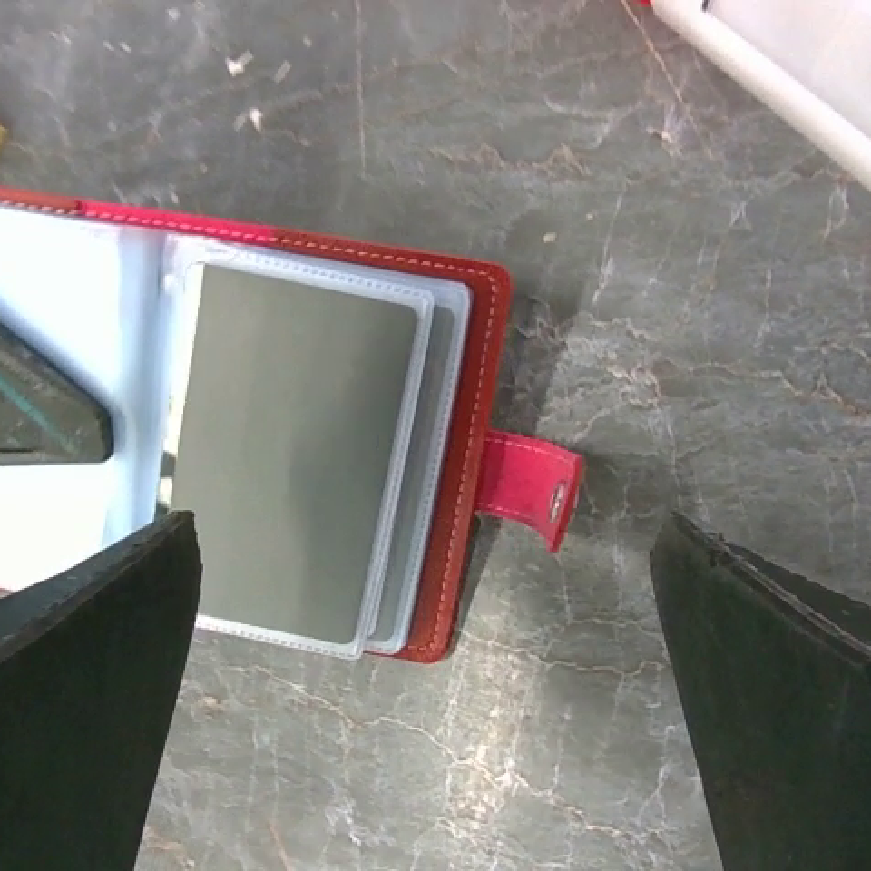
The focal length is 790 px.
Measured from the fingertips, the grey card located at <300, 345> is 5.4 centimeters away.
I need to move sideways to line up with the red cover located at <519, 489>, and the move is 2.2 centimeters to the right.
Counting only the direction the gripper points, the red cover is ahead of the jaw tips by 2.8 centimeters.
